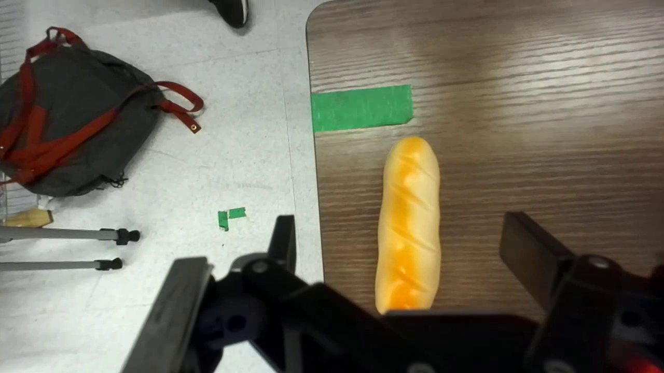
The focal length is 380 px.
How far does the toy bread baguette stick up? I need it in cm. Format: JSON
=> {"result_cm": 4}
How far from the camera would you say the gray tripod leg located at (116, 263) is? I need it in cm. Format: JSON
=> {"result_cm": 98}
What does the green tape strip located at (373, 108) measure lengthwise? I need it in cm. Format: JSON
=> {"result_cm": 6}
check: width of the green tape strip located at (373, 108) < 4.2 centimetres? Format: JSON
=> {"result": true}
